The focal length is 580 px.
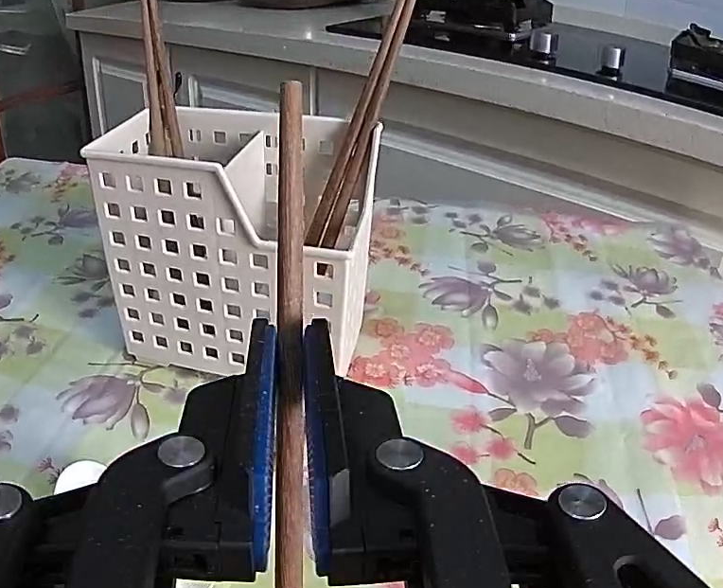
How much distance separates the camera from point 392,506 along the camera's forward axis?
0.262ft

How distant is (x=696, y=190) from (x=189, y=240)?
1.935ft

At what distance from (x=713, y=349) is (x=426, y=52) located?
1.833 feet

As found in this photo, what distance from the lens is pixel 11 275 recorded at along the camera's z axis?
43.1 cm

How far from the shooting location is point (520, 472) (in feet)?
1.023

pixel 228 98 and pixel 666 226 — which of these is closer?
pixel 666 226

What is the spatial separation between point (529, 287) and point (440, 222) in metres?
0.122

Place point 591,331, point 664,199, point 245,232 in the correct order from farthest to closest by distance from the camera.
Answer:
point 664,199 → point 591,331 → point 245,232

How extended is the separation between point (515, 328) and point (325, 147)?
0.195 metres

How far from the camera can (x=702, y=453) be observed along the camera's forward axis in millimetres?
317

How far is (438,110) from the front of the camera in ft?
2.532

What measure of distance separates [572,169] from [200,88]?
715mm

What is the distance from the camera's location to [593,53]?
2.611ft

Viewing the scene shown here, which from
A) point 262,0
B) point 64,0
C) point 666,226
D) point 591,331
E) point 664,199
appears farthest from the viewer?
point 64,0

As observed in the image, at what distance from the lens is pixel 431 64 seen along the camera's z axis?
2.370ft

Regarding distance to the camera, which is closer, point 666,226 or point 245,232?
point 245,232

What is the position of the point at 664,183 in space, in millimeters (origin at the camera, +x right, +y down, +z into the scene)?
(371, -118, 632)

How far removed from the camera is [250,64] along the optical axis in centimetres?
93.8

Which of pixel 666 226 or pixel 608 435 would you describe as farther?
pixel 666 226

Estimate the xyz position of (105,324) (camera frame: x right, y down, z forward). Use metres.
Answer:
(-0.183, 0.026, 0.395)

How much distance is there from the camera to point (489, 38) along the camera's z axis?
0.864 meters

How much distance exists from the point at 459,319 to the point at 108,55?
1.139m

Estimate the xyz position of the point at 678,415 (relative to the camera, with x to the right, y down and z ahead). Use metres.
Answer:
(0.212, 0.088, 0.345)
